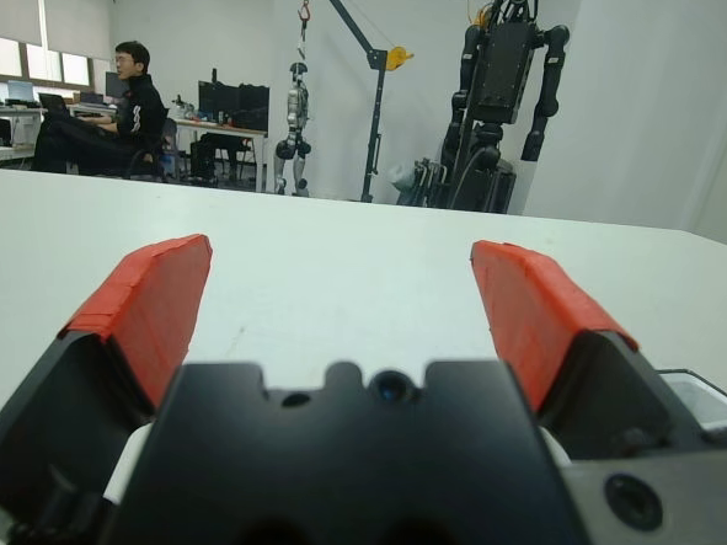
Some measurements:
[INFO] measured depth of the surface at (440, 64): 200.9 cm
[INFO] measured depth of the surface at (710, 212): 196.4 cm
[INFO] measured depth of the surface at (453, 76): 203.4 cm
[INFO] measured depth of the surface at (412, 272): 39.3 cm
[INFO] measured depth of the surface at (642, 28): 171.0 cm
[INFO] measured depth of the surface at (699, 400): 21.0 cm
